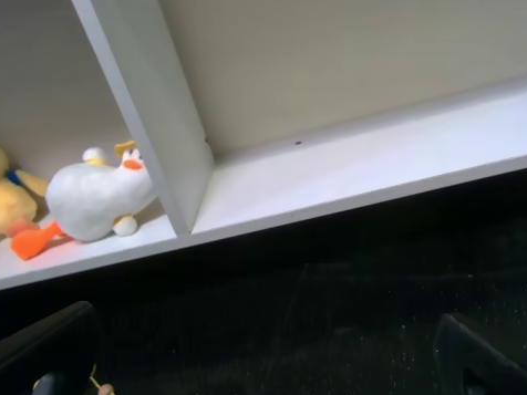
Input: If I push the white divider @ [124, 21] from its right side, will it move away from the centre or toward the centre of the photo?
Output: away from the centre
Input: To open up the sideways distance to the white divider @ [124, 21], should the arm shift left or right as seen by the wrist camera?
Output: right
